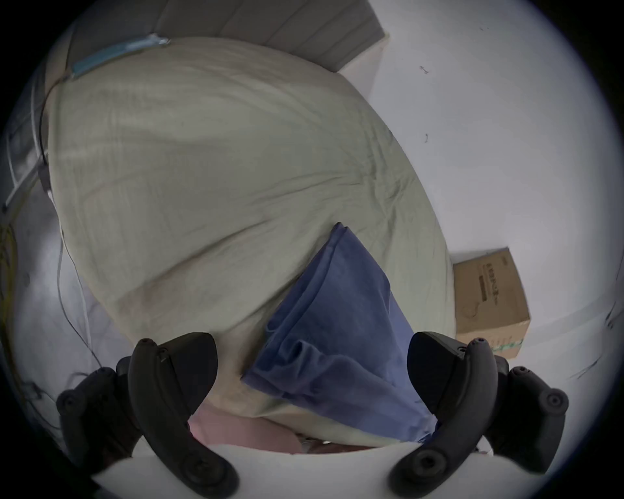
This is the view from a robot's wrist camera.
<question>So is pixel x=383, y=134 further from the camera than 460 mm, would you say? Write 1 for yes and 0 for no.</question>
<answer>1</answer>
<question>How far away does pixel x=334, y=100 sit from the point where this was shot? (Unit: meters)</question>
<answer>roughly 0.379 m</answer>
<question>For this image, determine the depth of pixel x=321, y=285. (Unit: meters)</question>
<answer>roughly 0.162 m</answer>
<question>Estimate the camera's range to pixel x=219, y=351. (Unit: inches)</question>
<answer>roughly 3.7 in</answer>
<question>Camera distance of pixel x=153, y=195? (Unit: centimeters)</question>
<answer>roughly 8.7 cm</answer>
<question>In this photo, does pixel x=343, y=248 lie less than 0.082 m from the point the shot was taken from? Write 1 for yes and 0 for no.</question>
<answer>0</answer>
